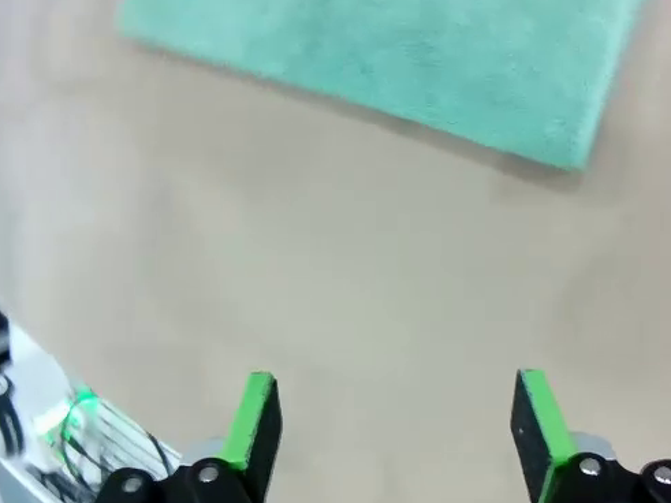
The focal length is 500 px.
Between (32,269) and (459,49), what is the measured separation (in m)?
0.456

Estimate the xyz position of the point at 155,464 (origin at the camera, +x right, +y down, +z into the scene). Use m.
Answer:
(-0.269, 0.306, 0.646)

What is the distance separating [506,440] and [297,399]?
0.150 meters

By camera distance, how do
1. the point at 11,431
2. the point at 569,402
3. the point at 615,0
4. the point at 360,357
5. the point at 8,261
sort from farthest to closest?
the point at 11,431 > the point at 8,261 > the point at 360,357 > the point at 569,402 > the point at 615,0

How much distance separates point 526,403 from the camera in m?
0.119

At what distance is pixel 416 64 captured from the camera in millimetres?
273

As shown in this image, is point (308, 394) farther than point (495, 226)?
Yes

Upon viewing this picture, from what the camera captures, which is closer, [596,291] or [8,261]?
[596,291]

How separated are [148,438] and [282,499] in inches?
13.73

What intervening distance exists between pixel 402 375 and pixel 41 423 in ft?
1.929

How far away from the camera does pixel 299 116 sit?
30.8 centimetres

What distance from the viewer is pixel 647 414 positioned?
0.824ft

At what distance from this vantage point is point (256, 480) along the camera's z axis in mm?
107

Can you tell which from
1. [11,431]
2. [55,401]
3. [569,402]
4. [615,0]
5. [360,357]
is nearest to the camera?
[615,0]

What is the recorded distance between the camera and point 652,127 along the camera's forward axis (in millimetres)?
227

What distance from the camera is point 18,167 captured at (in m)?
0.442

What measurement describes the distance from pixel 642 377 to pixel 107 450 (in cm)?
73.6

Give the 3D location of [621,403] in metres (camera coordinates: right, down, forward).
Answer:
(0.173, 0.093, 0.257)

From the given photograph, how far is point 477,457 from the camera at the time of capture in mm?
301

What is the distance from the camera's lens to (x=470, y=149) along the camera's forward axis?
271 mm

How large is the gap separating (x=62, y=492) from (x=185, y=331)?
64.6 cm

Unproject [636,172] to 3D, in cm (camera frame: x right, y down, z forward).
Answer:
(16.4, -4.5, 23.5)

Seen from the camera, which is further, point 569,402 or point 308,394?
point 308,394
